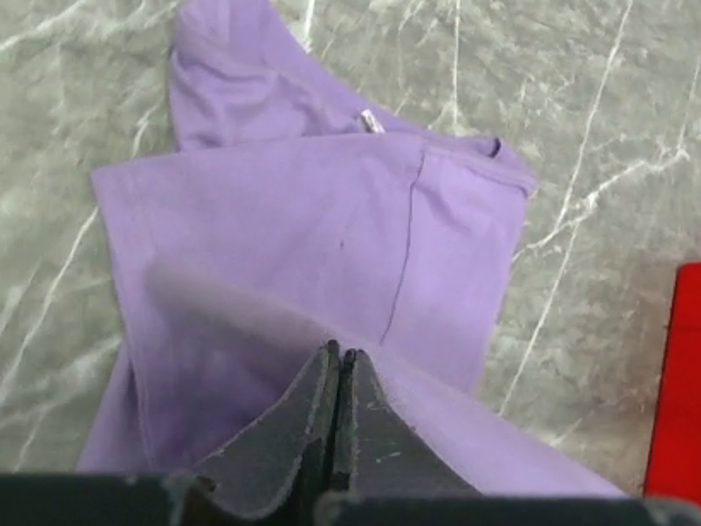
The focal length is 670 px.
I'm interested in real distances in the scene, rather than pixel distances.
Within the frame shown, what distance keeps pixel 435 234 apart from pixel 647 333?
0.253m

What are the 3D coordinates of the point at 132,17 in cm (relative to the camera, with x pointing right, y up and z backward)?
(-10.1, 11.4, -31.7)

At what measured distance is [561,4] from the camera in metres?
0.490

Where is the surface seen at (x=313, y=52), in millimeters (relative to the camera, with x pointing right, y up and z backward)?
(-20, 116, -372)

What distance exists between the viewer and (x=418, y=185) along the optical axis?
41.0 centimetres

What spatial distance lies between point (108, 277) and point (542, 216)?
0.304 m

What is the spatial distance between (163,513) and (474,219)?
0.411 m

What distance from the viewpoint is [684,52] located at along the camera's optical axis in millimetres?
585

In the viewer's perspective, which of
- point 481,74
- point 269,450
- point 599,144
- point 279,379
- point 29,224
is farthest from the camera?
point 599,144

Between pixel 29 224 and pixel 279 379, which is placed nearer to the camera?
pixel 29 224

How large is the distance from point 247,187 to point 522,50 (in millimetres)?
236

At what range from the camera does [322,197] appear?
1.228 feet

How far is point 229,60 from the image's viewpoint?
0.343 metres

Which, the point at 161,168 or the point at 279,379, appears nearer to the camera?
the point at 161,168

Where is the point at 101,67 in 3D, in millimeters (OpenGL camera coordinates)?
(-113, 89, -309)

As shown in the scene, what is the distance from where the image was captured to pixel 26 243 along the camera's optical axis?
29.1cm

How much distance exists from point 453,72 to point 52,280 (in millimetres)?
271

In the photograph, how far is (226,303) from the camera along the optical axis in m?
0.338

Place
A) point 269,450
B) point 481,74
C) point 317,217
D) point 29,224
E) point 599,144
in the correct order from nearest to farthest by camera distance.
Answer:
point 269,450 < point 29,224 < point 317,217 < point 481,74 < point 599,144

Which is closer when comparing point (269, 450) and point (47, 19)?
point (269, 450)

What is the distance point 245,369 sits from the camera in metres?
0.340

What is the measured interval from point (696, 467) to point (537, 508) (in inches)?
22.58

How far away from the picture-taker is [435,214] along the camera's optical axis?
41.9 cm
